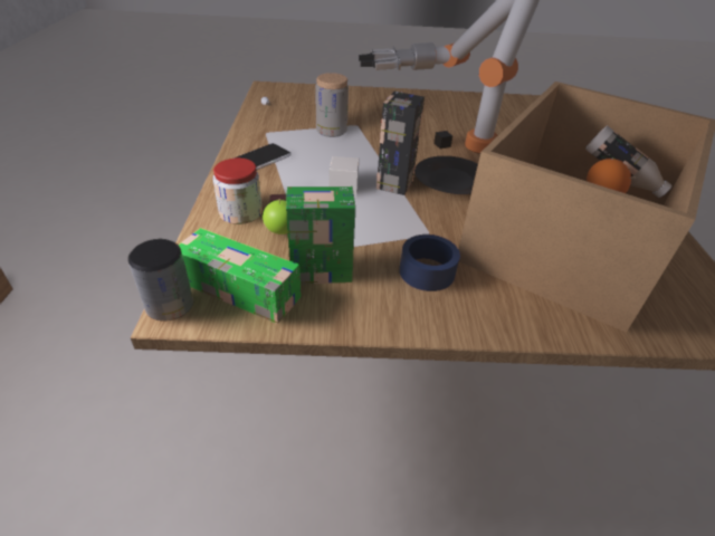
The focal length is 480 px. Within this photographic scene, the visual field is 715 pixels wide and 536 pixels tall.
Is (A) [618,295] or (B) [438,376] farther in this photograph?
(B) [438,376]

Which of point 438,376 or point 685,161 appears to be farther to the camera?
point 438,376

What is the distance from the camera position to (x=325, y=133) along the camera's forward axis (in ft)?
4.070

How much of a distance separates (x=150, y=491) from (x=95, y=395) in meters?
0.403

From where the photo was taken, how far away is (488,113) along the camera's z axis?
1164mm

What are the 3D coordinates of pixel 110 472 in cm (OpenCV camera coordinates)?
(-69.6, 57.6, 135.6)

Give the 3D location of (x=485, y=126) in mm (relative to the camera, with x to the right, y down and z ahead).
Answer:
(315, -348, 1187)

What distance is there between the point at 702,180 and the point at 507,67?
0.525 meters

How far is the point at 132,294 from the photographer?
6.204ft

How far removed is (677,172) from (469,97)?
2.301 feet

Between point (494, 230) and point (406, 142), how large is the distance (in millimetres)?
284

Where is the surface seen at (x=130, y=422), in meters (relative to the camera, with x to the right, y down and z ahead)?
(-0.695, 0.473, 1.475)

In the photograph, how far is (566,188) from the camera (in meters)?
0.703

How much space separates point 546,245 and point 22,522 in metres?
1.442

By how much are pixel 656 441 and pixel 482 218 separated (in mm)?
1185

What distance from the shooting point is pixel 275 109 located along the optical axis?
4.479 ft

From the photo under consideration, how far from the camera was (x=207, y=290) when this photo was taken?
78.8 centimetres

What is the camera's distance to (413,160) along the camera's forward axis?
1.046 metres

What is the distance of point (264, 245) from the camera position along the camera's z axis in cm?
90.1

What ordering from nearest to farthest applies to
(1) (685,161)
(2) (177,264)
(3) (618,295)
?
(2) (177,264) → (3) (618,295) → (1) (685,161)

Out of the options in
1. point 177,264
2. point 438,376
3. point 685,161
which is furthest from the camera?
point 438,376

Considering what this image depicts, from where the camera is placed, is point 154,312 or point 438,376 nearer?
point 154,312

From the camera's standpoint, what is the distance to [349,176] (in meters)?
1.015
